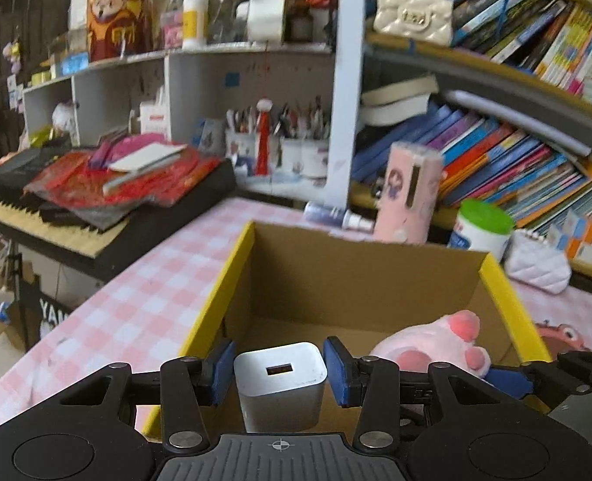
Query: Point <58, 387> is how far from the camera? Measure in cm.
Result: Point <58, 387> sits about 23.2 centimetres away.
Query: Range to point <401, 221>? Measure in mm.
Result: Somewhere near 459 millimetres.
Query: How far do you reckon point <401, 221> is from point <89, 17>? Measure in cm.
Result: 85.5 centimetres or so.
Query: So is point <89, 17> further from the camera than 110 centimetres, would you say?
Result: no
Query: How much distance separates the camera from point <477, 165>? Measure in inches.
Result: 20.6 inches.
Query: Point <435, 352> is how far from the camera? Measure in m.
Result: I'd say 0.160 metres.
